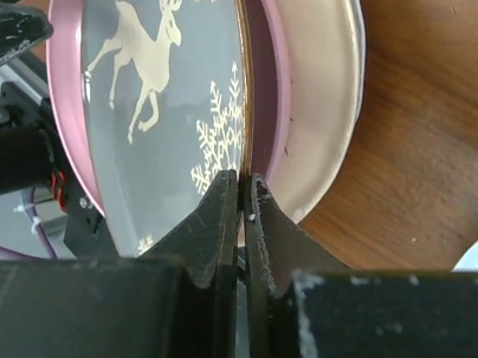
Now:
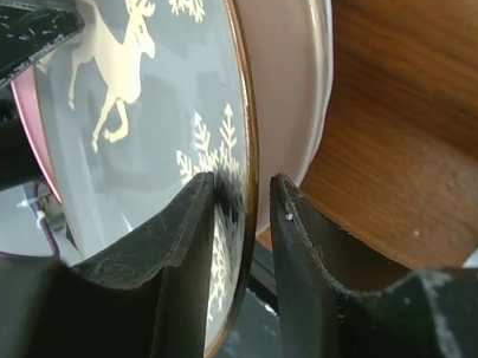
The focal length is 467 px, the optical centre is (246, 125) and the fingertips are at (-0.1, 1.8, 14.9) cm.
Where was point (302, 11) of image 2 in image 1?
[347, 49]
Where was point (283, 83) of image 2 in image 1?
[320, 108]
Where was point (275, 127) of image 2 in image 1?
[308, 145]
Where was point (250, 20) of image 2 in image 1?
[296, 51]
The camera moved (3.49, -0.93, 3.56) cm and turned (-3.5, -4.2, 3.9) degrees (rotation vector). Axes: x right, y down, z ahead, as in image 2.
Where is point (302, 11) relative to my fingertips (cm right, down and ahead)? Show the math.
In image 1: (347, 49)
Lens distortion: small
Corrected for the turn = (347, 49) rotated by (3.5, 4.2, -3.9) degrees = (378, 10)
Parallax in x = 378 - 302 = 76 px
Pixels from centre = 378 - 246 = 132 px
Depth = (focal length · move right - pixels from centre · move ahead) / parallax = (467 · 3.49 - 132 · 3.56) / 76 = (1629.83 - 469.92) / 76 = 1159.91 / 76 = 15.3 cm
Right of the camera = (x - centre x) · depth / focal length = (302 - 246) · 15.3 / 467 = 1.8 cm
Down from the camera = (y - centre y) · depth / focal length = (11 - 125) · 15.3 / 467 = -3.7 cm
From the fingertips = (right, down, depth) - fingertips = (1.8, -3.7, 15.3) - (-0.1, 1.8, 14.9) = (1.9, -5.5, 0.4) cm
Between the fingers? no
